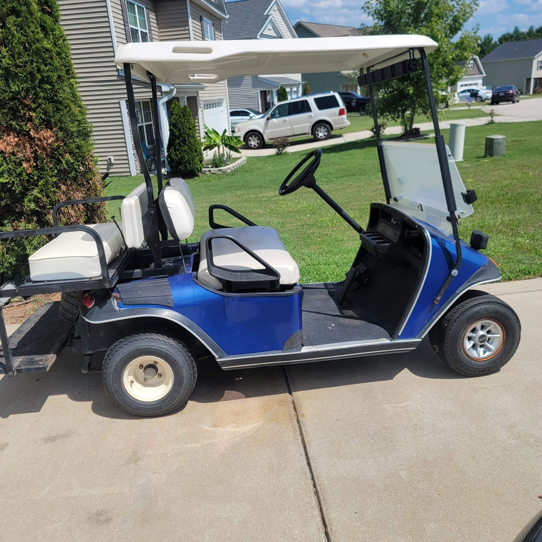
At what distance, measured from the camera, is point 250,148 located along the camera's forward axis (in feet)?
62.6

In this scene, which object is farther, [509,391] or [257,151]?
[257,151]

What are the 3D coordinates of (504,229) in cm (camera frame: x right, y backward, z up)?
(288, -608, 51)

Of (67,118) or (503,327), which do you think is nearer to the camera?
(503,327)

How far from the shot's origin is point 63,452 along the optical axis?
2.77 metres

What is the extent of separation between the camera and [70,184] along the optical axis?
4.87m

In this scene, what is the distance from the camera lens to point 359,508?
229 cm

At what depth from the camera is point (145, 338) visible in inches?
115

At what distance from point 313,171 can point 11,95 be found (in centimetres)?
275

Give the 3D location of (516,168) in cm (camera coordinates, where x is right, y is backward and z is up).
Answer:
(502, -1004, 210)

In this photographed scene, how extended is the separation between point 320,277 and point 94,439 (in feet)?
8.89

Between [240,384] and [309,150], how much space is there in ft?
46.2

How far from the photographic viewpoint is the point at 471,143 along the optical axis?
14555 millimetres

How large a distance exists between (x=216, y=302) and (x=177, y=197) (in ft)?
2.35

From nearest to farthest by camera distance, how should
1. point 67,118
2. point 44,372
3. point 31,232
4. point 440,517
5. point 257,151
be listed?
1. point 440,517
2. point 31,232
3. point 44,372
4. point 67,118
5. point 257,151

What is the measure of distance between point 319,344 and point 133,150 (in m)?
11.5

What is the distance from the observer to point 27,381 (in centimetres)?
354

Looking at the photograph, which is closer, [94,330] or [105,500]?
[105,500]

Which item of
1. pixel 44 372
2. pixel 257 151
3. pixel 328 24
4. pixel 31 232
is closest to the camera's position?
pixel 31 232

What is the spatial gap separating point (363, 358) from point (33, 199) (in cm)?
332

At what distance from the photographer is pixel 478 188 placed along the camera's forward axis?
8.45 metres

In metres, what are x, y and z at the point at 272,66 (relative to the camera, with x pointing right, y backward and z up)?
(0.01, -3.31, 1.37)

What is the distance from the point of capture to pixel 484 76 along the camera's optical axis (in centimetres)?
6072
